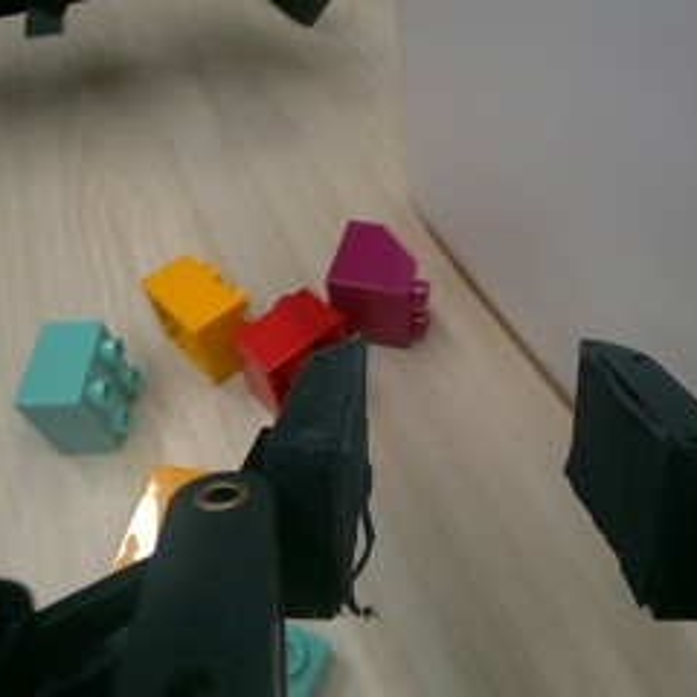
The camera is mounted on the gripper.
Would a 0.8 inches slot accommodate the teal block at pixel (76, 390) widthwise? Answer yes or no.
no
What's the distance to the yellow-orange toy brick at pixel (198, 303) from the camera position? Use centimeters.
It's 20.7 centimeters away.
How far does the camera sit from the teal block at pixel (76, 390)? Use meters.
The camera is 0.186 meters from the teal block at pixel (76, 390).
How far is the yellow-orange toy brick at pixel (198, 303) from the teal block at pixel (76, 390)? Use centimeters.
4.5 centimeters or so.
